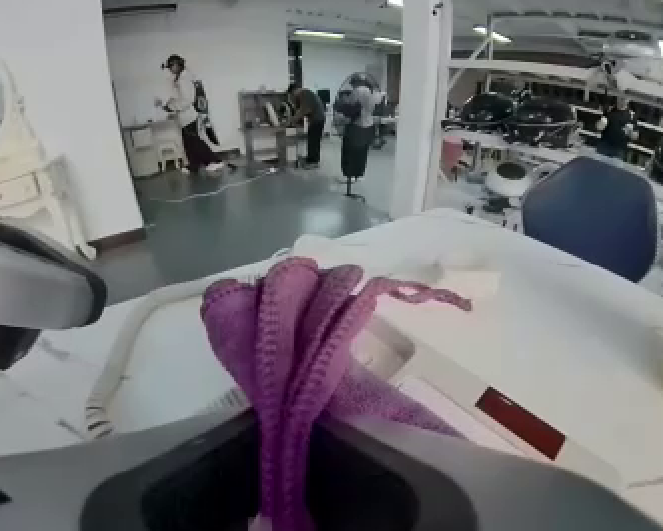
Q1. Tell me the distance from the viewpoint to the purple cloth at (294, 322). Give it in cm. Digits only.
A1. 9.6

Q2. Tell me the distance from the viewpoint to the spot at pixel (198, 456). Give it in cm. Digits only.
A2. 6.5

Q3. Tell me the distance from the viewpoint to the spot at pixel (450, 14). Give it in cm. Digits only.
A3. 148.3

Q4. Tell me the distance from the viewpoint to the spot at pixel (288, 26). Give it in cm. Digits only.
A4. 407.5

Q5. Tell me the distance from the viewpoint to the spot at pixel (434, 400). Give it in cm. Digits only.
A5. 12.3

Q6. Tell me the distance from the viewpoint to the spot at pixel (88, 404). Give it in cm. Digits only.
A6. 14.7

